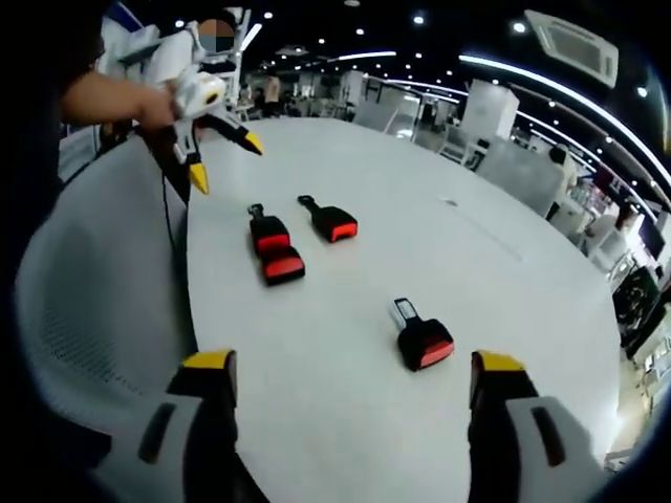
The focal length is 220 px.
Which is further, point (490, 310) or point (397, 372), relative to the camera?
point (490, 310)

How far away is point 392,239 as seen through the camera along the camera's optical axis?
364 millimetres

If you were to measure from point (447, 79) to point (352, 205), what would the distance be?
6.512 meters

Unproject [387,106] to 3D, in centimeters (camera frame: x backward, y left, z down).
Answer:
(-144.2, -34.8, -119.0)

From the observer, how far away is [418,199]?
1.686ft

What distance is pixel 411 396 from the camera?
0.573 feet

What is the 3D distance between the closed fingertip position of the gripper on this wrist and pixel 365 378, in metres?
0.084

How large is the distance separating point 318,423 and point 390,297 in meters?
0.171

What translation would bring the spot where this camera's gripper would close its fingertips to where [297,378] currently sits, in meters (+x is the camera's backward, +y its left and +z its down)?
(-0.053, 0.046, 0.051)

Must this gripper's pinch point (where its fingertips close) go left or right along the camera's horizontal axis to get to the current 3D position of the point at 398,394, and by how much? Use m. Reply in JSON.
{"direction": "right", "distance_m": 0.048}

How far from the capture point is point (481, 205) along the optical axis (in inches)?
22.79

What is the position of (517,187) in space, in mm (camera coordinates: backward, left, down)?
(-792, -843, -337)

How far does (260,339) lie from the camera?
0.667 ft

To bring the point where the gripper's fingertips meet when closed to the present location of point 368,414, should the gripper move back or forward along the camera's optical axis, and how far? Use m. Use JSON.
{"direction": "forward", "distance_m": 0.034}

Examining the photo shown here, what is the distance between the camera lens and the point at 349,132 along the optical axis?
1157 millimetres

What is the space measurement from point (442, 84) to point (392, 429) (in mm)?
6800

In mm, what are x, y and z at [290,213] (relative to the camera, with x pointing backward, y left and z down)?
(-386, 94, -78)

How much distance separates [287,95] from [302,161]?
5634 millimetres

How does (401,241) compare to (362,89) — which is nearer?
(401,241)

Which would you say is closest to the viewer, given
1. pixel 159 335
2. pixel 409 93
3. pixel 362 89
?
pixel 159 335

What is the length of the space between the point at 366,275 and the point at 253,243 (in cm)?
17.1

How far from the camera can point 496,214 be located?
21.86 inches

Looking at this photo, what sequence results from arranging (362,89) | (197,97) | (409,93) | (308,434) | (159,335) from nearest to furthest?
(308,434) → (159,335) → (197,97) → (409,93) → (362,89)

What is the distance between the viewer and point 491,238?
430 mm

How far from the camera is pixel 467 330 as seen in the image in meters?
0.239

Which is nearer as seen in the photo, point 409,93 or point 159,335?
point 159,335

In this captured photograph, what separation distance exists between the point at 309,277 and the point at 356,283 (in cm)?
6.0
